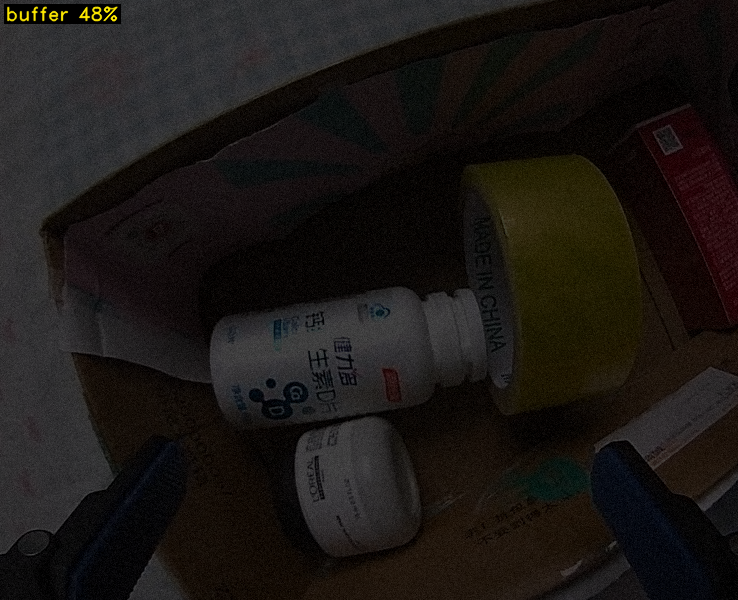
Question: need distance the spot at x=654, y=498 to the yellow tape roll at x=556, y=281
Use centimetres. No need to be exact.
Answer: 7 centimeters

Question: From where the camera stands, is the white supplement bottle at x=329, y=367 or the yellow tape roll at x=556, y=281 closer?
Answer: the yellow tape roll

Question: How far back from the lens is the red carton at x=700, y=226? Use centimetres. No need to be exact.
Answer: 18 centimeters

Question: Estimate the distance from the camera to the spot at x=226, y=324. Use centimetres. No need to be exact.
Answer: 18 centimeters

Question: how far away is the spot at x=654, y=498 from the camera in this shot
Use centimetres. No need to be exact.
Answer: 8 centimeters

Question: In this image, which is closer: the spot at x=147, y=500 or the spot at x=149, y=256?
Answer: the spot at x=147, y=500

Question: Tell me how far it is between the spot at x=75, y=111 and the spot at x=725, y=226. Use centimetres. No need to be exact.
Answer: 37 centimeters

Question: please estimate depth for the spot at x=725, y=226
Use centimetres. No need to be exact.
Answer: 18 centimeters

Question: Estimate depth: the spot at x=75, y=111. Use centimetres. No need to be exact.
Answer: 25 centimeters

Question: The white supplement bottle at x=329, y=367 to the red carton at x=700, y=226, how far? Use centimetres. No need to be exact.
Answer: 18 centimeters

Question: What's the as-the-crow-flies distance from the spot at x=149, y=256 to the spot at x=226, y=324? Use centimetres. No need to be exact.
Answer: 4 centimeters

